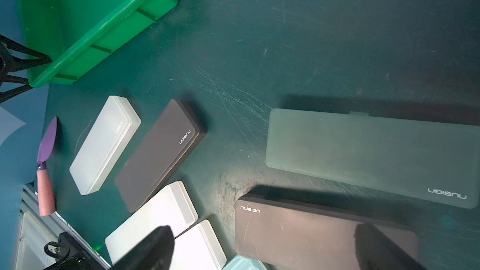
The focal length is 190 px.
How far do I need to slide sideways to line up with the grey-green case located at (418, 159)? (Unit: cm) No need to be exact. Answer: 15 to the right
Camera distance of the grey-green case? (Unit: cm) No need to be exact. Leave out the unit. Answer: 18
